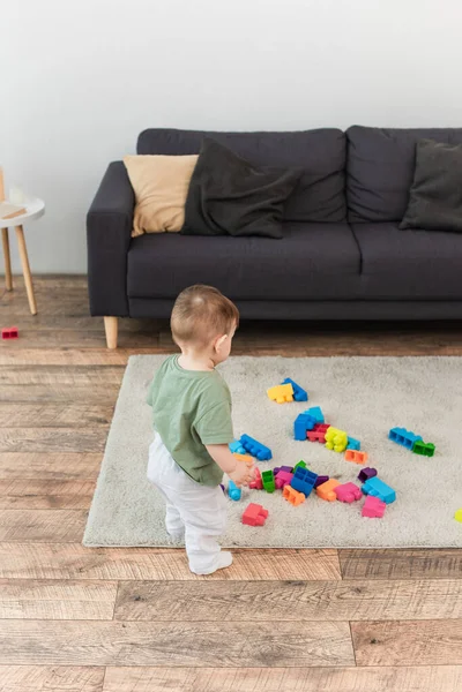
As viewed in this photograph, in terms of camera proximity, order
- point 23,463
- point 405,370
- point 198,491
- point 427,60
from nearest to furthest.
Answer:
1. point 198,491
2. point 23,463
3. point 405,370
4. point 427,60

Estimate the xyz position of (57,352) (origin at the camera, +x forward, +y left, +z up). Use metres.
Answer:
(3.60, 0.80, -0.03)

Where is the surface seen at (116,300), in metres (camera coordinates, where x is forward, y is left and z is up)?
(3.54, 0.52, 0.21)

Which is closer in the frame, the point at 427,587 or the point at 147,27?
the point at 427,587

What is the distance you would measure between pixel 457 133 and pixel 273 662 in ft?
9.47

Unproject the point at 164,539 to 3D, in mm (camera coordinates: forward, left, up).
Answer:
(2445, 208, -605)

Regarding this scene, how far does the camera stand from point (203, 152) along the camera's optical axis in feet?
12.3

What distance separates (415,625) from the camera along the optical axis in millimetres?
2158

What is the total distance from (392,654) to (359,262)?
187 cm

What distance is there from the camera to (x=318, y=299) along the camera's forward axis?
3.57 metres

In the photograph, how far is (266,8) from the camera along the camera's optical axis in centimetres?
396

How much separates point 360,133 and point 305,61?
20.2 inches

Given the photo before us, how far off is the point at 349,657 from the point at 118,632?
0.62 metres

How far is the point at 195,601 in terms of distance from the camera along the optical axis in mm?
2229

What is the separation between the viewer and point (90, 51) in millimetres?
4043

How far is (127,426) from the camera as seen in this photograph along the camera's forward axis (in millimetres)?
3020

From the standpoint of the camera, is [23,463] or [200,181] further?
[200,181]

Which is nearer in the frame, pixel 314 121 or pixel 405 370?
pixel 405 370

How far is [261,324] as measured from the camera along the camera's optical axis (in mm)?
3922

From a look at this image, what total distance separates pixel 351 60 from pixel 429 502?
250 centimetres

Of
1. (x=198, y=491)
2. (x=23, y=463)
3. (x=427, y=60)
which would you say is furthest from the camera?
(x=427, y=60)

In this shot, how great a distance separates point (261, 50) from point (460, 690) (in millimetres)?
3205

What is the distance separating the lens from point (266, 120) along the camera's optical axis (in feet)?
13.8
